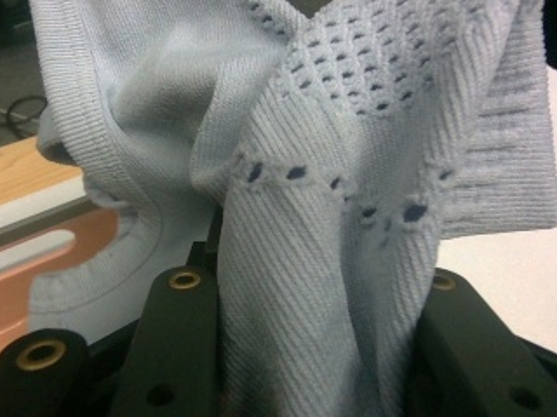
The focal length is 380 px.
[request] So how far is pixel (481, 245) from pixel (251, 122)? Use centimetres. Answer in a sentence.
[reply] The straight-line distance between pixel (481, 245) and pixel (251, 122) is 34.2 cm.
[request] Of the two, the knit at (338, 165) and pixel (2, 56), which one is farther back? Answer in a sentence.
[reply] Comparing the knit at (338, 165) with pixel (2, 56), the object at greater depth is pixel (2, 56).
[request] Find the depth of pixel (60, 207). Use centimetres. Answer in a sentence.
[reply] The distance from the camera to pixel (60, 207) is 21.7 cm.
